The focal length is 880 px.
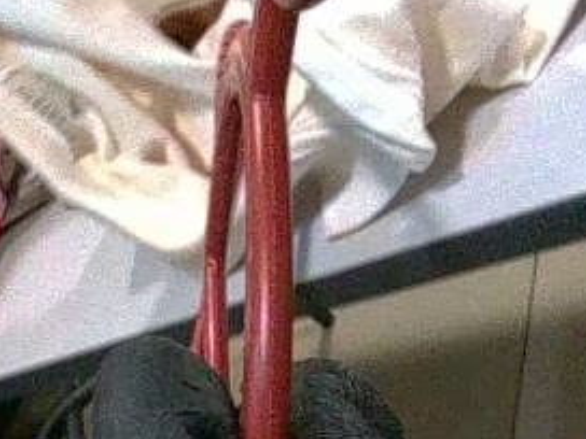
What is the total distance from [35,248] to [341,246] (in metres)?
0.259

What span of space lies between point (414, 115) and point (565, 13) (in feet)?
0.166

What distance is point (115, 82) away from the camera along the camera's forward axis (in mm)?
329

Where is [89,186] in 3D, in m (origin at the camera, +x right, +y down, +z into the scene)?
(-0.079, -0.013, 0.332)

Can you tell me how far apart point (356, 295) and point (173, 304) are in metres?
0.077

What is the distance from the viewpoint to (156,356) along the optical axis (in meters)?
0.078

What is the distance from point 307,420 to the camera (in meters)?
0.076

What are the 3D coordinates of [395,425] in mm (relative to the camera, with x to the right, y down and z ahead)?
(9, 19, 80)

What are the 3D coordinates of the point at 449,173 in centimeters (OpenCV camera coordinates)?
(4.4, -1.2, 26.1)

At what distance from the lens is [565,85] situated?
10.02 inches

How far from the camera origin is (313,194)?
29.8 centimetres

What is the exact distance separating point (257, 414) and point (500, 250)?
183mm

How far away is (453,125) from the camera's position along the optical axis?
0.272m

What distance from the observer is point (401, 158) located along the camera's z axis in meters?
0.267

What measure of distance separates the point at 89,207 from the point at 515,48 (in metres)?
0.161

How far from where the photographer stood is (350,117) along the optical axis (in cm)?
27.3

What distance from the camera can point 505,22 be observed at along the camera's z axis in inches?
10.75

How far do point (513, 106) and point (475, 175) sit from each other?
24 mm
